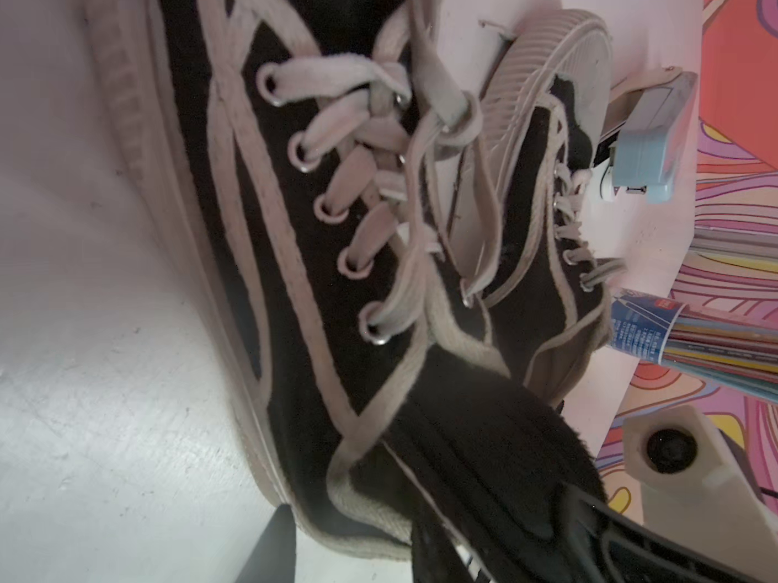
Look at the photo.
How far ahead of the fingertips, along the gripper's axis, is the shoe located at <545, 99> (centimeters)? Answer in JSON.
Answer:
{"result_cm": 13.7}
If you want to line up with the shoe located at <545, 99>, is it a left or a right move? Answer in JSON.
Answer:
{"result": "right"}
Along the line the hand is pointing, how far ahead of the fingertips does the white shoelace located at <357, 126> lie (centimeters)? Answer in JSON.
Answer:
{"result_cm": 4.2}
